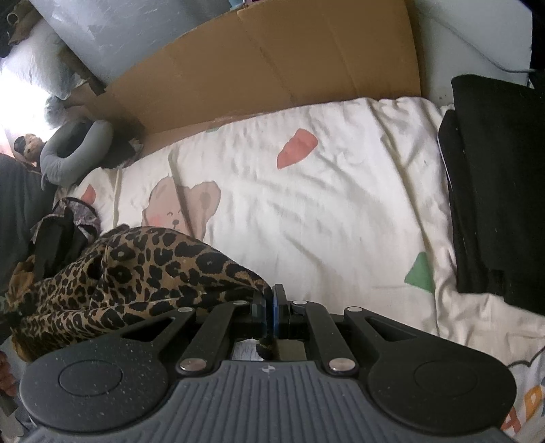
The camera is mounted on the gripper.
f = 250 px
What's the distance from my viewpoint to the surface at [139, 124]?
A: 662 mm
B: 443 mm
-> A
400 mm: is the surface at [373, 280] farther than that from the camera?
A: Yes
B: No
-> B
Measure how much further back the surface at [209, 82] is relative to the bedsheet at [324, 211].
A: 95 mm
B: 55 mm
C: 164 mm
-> C
